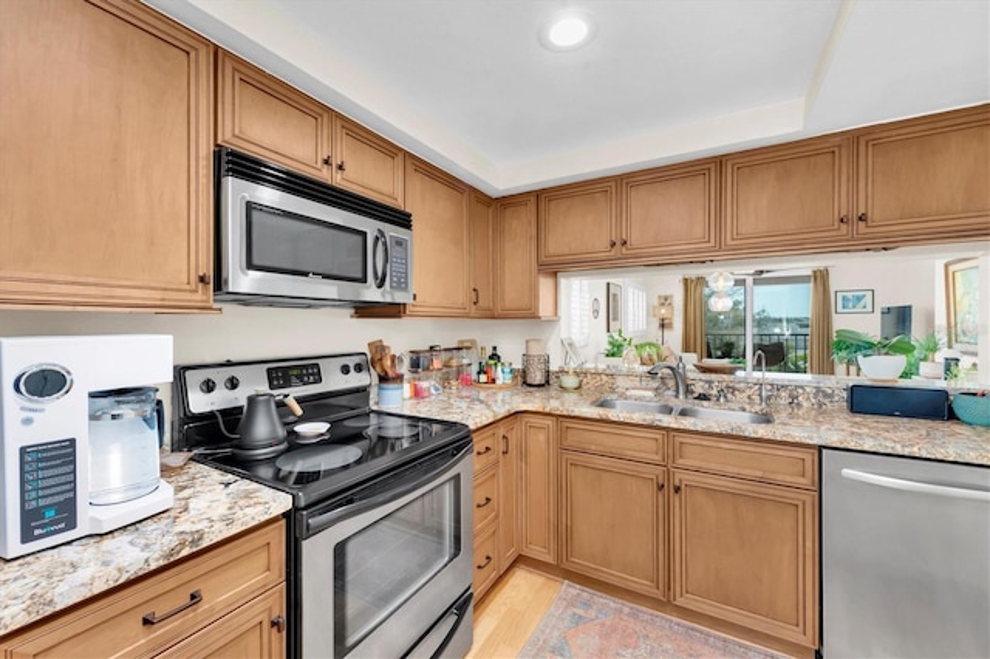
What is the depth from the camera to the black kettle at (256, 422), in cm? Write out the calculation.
Opposite edges: (259, 392), (259, 459)
True span across the line of sight: about 22.4 cm
Span in the image = 459 - 392 = 67 px
Focal length: about 420 px
Distance = focal length * true span / span in the image = 420 * 22.4 / 67 = 140.4 cm
